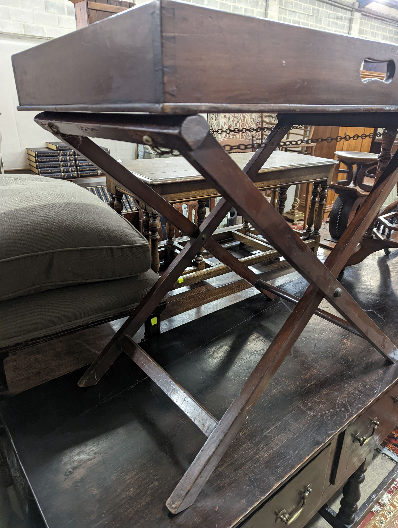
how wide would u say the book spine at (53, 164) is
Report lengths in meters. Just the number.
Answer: 0.048
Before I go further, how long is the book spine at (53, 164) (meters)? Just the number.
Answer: 0.216
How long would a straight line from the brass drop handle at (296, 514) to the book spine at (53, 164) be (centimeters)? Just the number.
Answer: 180.3
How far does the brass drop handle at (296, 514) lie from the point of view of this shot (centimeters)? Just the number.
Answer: 90.3
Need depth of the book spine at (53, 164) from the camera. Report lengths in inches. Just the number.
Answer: 84.3
